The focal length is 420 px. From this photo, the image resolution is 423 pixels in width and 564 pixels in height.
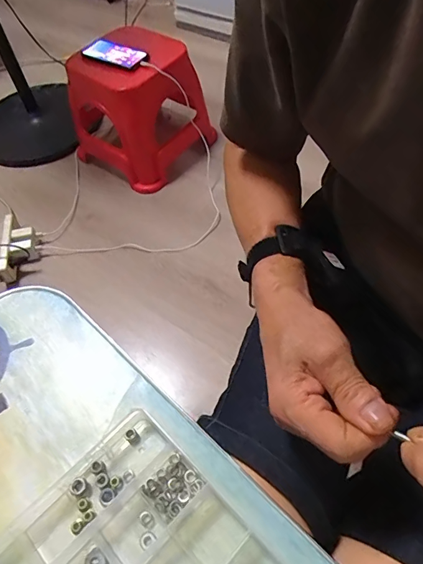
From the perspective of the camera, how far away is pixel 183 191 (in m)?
1.102

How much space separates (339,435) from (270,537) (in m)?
0.069

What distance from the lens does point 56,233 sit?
105.1 cm

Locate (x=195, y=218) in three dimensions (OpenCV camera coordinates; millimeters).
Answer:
(-40, -157, 1050)

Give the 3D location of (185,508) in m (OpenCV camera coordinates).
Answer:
(-0.015, 0.131, 0.244)

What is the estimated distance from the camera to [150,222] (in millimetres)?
1064

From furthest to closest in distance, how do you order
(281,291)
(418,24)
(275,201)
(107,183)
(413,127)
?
(107,183) > (275,201) > (281,291) > (413,127) > (418,24)

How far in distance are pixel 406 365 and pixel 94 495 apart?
30.5 cm

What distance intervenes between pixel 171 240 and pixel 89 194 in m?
0.280

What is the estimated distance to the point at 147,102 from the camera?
0.985 metres

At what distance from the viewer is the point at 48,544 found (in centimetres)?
24.2

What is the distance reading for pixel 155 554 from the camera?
0.768ft

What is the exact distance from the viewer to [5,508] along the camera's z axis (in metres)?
0.255

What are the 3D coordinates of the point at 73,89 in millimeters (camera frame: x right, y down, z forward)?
(-341, -475, 1042)

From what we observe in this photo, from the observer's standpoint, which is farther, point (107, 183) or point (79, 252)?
point (107, 183)

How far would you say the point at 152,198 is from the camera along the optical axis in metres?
1.110

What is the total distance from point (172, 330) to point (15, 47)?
0.991 metres

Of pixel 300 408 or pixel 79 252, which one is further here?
pixel 79 252

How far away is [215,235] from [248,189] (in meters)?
0.632

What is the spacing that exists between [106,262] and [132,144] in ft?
0.961

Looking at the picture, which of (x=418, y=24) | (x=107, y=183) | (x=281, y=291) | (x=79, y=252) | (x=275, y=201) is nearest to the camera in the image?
(x=418, y=24)

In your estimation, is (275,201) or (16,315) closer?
(16,315)

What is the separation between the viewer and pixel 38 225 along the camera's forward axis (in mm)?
1266
